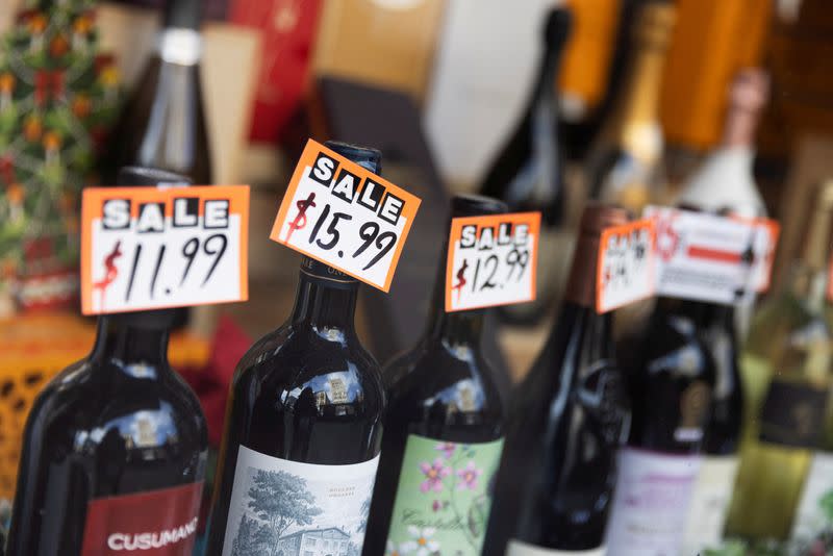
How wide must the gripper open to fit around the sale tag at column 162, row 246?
roughly 0.075 metres
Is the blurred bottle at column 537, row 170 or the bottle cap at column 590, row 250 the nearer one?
the bottle cap
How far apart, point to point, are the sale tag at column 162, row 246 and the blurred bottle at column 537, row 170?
roughly 0.674 metres
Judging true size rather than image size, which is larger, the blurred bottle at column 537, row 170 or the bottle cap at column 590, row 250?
the blurred bottle
